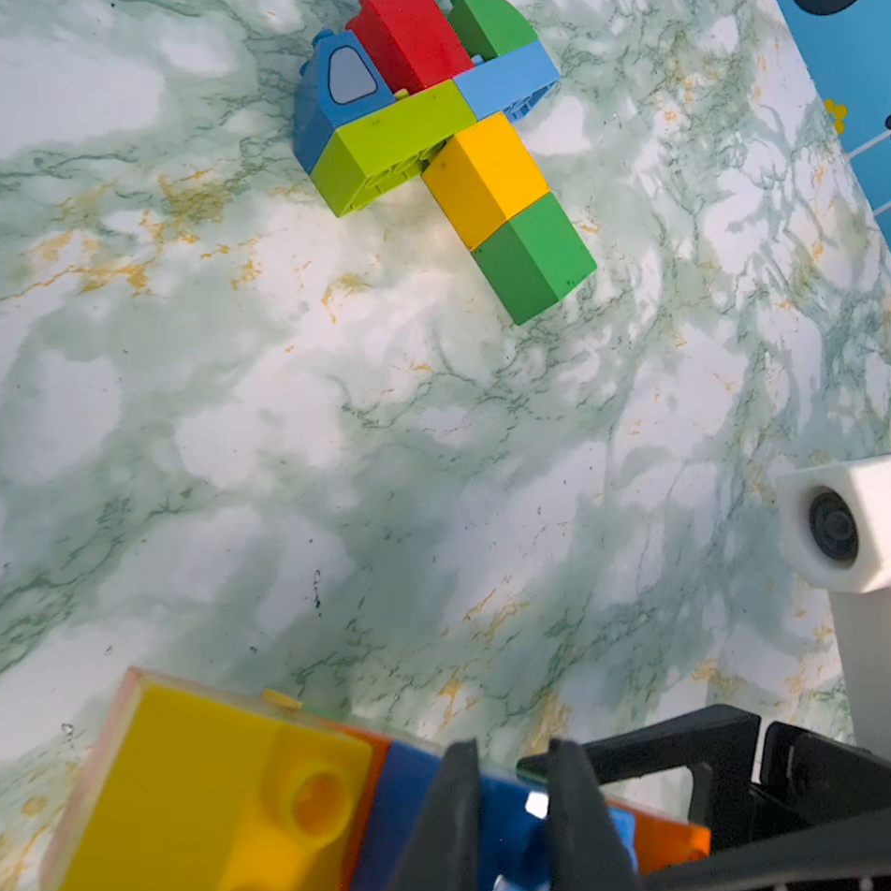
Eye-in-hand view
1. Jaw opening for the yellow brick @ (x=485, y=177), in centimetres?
4.3
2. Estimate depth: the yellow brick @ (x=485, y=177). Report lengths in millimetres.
259
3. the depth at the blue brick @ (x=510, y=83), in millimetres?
278
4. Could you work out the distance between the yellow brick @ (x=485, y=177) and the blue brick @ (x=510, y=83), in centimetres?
5.1
